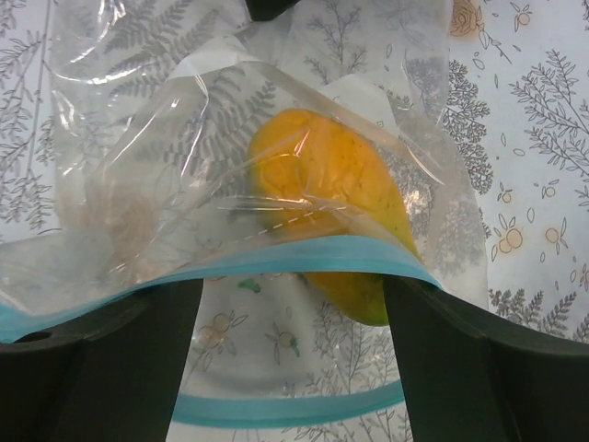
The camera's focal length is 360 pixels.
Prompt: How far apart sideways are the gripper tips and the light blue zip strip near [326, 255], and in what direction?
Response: 1.3 centimetres right

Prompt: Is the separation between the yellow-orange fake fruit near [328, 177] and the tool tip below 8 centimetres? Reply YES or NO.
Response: YES

